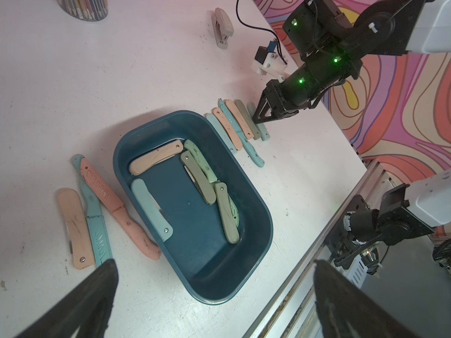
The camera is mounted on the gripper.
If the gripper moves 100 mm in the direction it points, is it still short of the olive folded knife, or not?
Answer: Yes
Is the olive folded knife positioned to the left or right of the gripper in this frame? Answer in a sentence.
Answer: Aligning the TCP with the olive folded knife requires a shift to the right.
